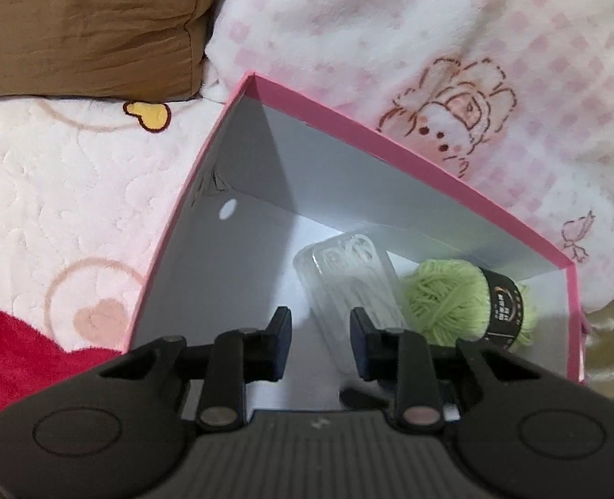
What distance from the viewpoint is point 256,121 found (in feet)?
0.552

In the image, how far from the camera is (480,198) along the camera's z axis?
18.6 cm

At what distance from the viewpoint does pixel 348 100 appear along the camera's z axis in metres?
0.224

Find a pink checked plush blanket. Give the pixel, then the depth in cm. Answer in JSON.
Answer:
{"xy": [477, 42], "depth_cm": 18.6}

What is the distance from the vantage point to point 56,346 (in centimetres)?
16.0

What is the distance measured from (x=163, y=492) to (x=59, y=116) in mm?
251

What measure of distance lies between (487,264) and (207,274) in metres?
0.211

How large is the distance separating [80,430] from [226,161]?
18.1 cm

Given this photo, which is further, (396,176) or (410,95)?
(410,95)

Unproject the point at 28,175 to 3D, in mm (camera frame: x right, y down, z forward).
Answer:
(-188, -47, 172)

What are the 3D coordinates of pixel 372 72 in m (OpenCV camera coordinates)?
(0.044, -0.119, 0.208)

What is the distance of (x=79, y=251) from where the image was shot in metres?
0.181

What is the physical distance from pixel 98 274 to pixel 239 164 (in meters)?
0.113

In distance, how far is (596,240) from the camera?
0.288 metres

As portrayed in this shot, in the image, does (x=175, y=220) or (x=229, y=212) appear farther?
(x=229, y=212)

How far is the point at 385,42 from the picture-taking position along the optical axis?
19.4 centimetres

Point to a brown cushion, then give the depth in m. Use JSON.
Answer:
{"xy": [69, 19], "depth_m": 0.136}

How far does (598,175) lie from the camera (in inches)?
9.87

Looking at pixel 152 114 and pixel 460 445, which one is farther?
pixel 152 114

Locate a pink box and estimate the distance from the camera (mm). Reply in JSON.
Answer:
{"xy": [393, 152], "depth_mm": 170}
